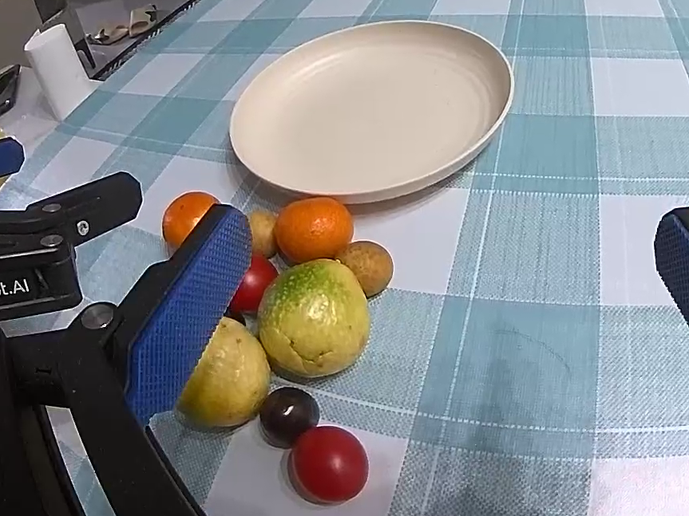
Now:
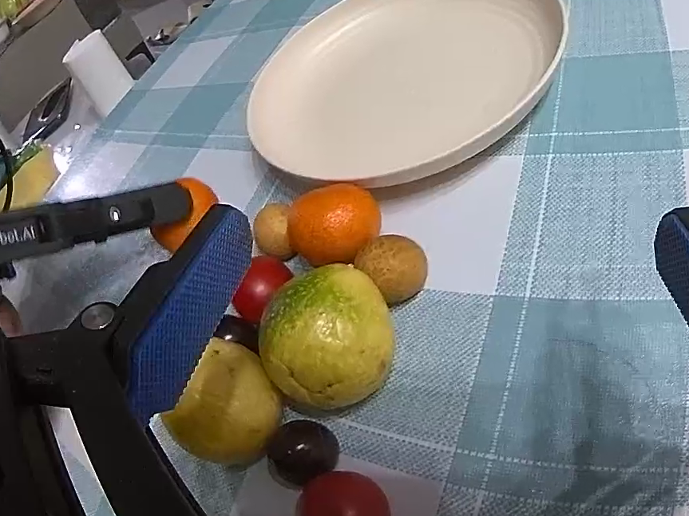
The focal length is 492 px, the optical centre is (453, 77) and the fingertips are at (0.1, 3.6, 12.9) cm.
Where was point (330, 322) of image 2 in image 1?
[327, 302]
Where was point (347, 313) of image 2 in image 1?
[340, 296]
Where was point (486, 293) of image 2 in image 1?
[438, 293]
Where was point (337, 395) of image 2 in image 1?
[325, 363]
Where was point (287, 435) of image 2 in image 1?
[277, 400]
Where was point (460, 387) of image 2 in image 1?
[418, 365]
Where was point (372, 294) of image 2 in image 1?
[356, 284]
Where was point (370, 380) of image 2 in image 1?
[352, 352]
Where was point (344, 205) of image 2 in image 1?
[329, 214]
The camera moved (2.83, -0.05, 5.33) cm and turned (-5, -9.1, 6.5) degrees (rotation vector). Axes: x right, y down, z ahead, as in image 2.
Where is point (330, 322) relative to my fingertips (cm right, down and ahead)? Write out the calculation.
In image 1: (327, 302)
Lens distortion: large, but it has little effect on this depth
With the camera's turn undone = (327, 302) rotated by (5, 9.1, -6.5) degrees = (433, 255)
Disparity in x = 433 - 330 = 103 px
Pixels from centre = 433 - 453 = -20 px
Depth = (focal length × move right - pixels from centre × move ahead) / disparity = (492 × 2.83 - (-20) × 5.33) / 103 = (1392.36 - (-106.6)) / 103 = 1498.96 / 103 = 14.6 cm
Right of the camera ≈ -4.1 cm
Down from the camera ≈ 8.2 cm
From the fingertips = (right, down, depth) - fingertips = (-4.1, 8.2, 14.6) - (0.1, 3.6, 12.9) = (-4.2, 4.6, 1.7) cm
If I closed now, would that point be between the fingertips? no
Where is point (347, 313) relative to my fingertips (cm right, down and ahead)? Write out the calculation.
In image 1: (340, 296)
Lens distortion: large, but it has little effect on this depth
With the camera's turn undone = (340, 296) rotated by (5, 9.1, -6.5) degrees = (444, 249)
Disparity in x = 444 - 347 = 97 px
Pixels from centre = 444 - 453 = -9 px
Depth = (focal length × move right - pixels from centre × move ahead) / disparity = (492 × 2.83 - (-9) × 5.33) / 97 = (1392.36 - (-47.97)) / 97 = 1440.33 / 97 = 14.8 cm
Right of the camera ≈ -3.5 cm
Down from the camera ≈ 7.9 cm
From the fingertips = (right, down, depth) - fingertips = (-3.5, 7.9, 14.8) - (0.1, 3.6, 12.9) = (-3.6, 4.3, 1.9) cm
If I closed now, would that point be between the fingertips? no
